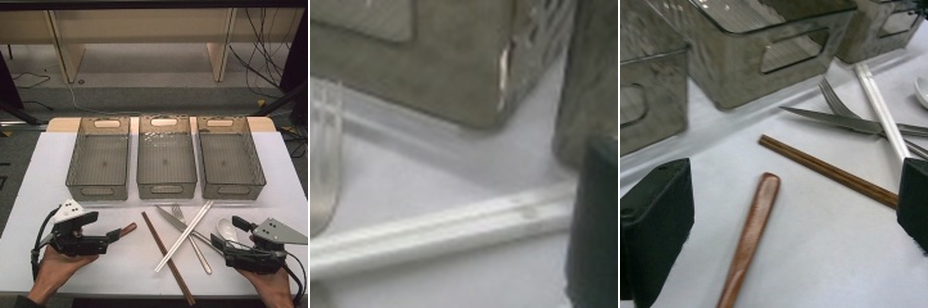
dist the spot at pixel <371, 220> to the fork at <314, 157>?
4.0cm

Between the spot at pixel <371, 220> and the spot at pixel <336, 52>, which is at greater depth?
the spot at pixel <336, 52>

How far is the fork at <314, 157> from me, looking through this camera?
26.4cm

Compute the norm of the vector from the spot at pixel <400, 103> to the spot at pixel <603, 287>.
20.2cm

